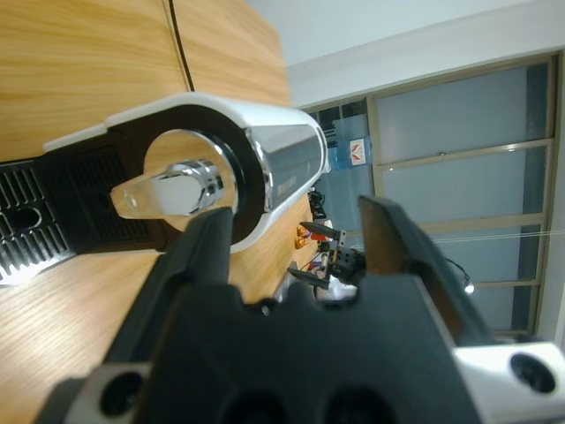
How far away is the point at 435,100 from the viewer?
7.054 ft

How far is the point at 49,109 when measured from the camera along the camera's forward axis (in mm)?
229

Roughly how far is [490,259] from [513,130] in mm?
1144

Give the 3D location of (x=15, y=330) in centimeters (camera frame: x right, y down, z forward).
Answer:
(-21.2, 7.9, 19.6)

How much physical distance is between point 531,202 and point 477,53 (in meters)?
1.29

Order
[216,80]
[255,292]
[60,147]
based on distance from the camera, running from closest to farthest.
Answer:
[60,147] → [216,80] → [255,292]

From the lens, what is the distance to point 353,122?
2.40 meters

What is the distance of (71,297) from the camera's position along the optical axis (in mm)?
238

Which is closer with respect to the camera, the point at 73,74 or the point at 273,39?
the point at 73,74

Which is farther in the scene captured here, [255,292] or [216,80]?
[255,292]

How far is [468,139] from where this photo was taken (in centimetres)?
216.9

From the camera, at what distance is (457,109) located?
83.69 inches

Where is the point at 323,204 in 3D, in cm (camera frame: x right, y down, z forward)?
(35.5, -24.9, 265.5)

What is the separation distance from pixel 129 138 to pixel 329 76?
2.42m

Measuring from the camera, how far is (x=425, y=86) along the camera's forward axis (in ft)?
7.02

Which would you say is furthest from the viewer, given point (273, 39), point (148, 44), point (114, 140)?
point (273, 39)

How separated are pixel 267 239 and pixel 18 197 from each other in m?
0.49

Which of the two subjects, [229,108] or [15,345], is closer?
[229,108]

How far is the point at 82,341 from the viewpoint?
0.798 ft

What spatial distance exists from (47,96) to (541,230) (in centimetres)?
312.5

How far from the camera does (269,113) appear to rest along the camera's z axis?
0.605 feet

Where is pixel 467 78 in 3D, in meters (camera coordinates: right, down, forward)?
(1.409, -1.188, 2.041)

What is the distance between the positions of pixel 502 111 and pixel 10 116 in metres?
2.78
